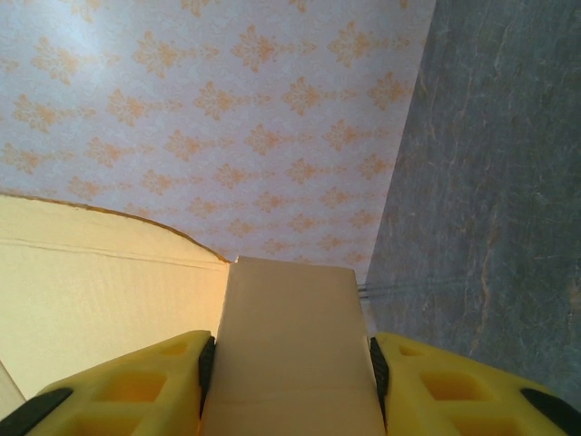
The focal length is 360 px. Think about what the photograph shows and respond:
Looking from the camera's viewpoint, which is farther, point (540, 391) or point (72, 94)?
point (72, 94)

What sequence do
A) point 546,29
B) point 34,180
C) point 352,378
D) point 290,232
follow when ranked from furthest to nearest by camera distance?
point 290,232 > point 34,180 > point 546,29 > point 352,378

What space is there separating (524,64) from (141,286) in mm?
328

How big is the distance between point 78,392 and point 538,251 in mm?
331

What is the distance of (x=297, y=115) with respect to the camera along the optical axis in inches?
20.80

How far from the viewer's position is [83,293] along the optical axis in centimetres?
12.5

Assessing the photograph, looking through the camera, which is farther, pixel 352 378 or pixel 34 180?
pixel 34 180

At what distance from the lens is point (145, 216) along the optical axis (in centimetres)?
65.9

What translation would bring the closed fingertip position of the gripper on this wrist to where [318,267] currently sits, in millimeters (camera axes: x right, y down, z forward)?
(7, -19, 18)

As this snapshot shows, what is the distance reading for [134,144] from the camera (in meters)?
0.539

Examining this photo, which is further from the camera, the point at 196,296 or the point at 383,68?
the point at 383,68

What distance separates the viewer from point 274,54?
456 mm

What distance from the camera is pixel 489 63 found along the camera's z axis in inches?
13.02

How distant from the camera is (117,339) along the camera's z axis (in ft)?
0.465

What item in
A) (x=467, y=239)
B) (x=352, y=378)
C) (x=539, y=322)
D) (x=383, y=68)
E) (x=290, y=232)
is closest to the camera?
(x=352, y=378)

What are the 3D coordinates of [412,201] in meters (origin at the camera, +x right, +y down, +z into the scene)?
(0.182, -0.021, 0.545)

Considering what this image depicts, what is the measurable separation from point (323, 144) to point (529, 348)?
384 millimetres

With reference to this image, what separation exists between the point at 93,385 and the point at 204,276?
0.173 ft

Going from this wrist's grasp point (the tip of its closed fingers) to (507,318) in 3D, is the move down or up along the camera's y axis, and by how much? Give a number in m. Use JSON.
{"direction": "down", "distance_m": 0.065}

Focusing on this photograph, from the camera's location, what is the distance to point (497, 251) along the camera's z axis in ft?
1.138

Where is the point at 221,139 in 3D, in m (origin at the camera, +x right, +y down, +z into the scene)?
(-0.113, -0.117, 0.547)

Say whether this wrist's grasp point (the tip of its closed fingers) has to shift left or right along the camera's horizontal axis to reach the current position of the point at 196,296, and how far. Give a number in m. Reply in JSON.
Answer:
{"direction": "left", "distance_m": 0.034}

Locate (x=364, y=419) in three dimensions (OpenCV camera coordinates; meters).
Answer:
(0.015, 0.044, 0.076)

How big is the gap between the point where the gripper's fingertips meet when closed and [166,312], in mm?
59

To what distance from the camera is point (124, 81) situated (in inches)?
18.18

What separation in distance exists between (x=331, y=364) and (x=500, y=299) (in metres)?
0.330
